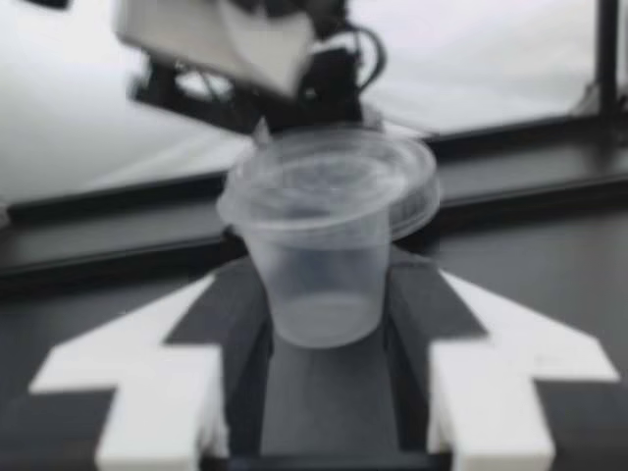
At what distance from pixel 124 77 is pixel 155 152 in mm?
110

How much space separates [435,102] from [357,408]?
0.575 meters

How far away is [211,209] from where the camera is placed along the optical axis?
0.662 meters

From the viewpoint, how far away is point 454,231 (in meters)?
0.530

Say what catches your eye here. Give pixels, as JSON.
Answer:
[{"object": "cup", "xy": [330, 235]}]

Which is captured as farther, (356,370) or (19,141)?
(19,141)

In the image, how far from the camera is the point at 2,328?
522 millimetres

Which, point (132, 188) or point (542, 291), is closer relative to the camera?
point (542, 291)

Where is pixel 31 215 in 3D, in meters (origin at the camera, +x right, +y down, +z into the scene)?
(-0.356, -0.020, 0.738)

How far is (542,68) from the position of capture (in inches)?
31.31

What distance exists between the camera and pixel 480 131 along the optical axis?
70.0 cm

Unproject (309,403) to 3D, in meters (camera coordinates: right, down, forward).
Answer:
(-0.015, 0.108, 0.392)

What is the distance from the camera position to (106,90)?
32.55 inches

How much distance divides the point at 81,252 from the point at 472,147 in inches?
16.80

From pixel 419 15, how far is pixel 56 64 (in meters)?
0.468

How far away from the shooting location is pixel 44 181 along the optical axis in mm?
837

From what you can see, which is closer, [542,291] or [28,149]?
[542,291]

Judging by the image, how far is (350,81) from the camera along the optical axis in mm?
536
